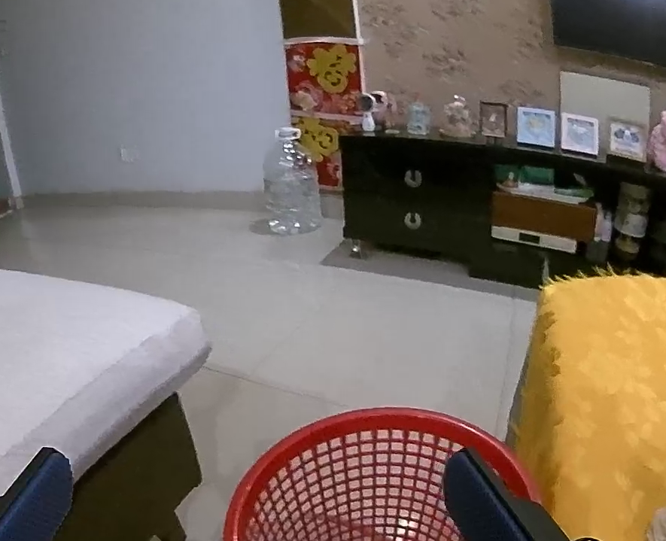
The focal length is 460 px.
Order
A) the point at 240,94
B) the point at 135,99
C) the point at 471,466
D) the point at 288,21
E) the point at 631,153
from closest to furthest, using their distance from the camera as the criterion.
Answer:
1. the point at 471,466
2. the point at 631,153
3. the point at 288,21
4. the point at 240,94
5. the point at 135,99

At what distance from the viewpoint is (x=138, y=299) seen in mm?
497

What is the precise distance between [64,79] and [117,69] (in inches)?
19.29

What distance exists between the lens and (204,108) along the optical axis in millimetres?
2111

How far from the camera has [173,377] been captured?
1.468 ft

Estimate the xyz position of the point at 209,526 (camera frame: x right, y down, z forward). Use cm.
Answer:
(-18.9, 41.0, 64.9)

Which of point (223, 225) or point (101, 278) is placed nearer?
point (101, 278)

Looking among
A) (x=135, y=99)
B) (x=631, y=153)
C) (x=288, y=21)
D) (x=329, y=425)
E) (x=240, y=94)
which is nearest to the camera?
(x=329, y=425)

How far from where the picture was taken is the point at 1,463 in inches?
10.35

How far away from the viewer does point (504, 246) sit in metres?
1.406

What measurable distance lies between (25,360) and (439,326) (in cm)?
100.6

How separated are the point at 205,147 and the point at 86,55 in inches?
39.37

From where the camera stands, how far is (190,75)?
2057 mm

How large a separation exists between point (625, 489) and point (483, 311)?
40.26 inches

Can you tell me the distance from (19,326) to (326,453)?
364mm

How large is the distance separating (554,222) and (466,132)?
38.5cm

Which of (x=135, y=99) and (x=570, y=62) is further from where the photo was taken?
(x=135, y=99)

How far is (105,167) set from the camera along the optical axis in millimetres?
2508

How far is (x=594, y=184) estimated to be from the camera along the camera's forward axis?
1351 millimetres

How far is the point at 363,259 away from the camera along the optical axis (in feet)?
5.247

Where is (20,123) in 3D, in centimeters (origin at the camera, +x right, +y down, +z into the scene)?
(-213.7, -113.2, 264.7)

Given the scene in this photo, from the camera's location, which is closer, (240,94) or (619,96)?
(619,96)

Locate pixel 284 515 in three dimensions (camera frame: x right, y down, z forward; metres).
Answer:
(-0.031, 0.181, 0.311)
